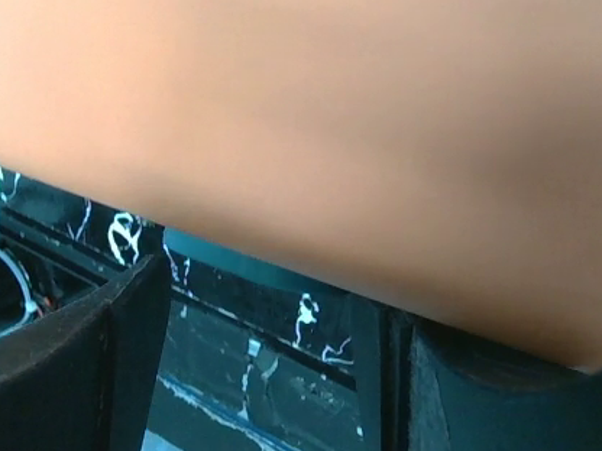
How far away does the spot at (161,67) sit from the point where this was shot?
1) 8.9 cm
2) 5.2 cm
1
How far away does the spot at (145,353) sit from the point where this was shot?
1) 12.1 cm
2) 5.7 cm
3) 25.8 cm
1
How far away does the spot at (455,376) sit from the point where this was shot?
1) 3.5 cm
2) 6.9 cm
2
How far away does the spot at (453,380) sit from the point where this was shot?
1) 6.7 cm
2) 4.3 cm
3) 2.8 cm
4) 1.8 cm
1
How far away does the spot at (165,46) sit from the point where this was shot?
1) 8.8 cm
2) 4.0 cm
1
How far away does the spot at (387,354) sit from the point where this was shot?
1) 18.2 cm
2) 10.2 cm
2
